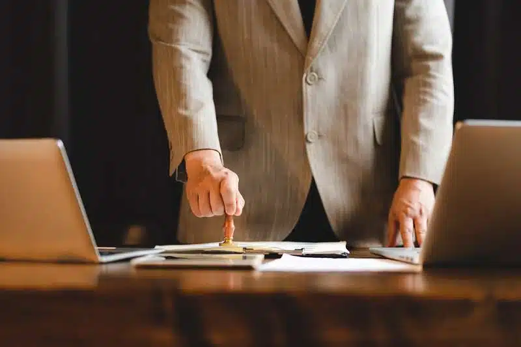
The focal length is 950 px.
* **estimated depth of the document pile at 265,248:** 1.5 meters
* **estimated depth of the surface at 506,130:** 1.2 meters
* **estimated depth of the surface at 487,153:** 1.2 meters
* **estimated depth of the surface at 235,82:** 2.0 meters
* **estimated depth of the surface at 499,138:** 1.2 meters
